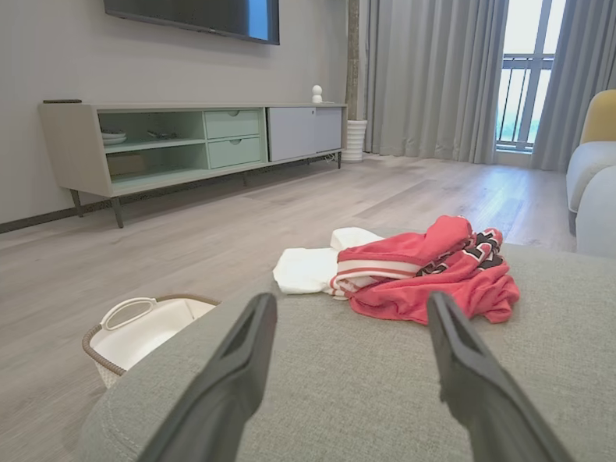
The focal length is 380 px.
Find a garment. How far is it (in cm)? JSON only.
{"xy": [444, 259], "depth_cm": 36.2}
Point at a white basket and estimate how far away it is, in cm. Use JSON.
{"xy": [118, 343], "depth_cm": 74.6}
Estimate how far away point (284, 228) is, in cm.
172.5
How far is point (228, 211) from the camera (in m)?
1.954
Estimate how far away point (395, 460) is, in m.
0.216
